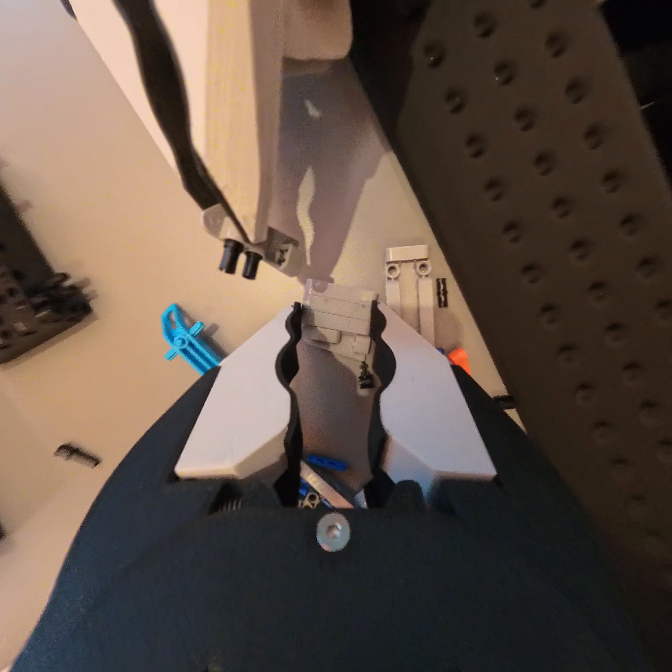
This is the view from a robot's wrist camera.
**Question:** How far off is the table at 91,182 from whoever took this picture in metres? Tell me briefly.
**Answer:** 0.158 m, roughly.

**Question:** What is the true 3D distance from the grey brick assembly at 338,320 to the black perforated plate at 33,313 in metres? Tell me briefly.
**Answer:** It's about 0.157 m.

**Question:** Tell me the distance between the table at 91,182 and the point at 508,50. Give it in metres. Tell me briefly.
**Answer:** Estimated: 0.218 m.

